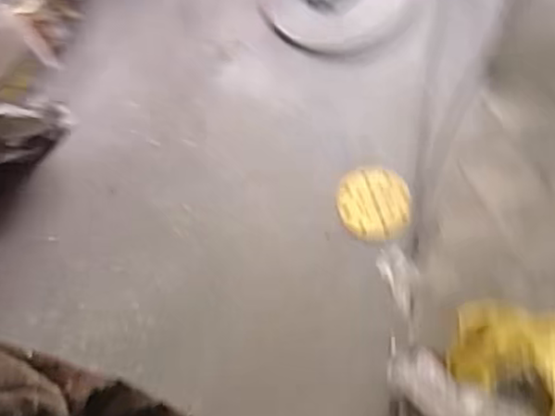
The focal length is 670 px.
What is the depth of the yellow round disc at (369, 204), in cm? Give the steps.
Endpoints: (335, 203), (412, 203)
Real span ≈ 15.3 cm
Span in the image = 412 − 335 = 77 px
Depth = focal length × real span ÷ span in the image = 670 × 15.3 ÷ 77 = 133.1 cm
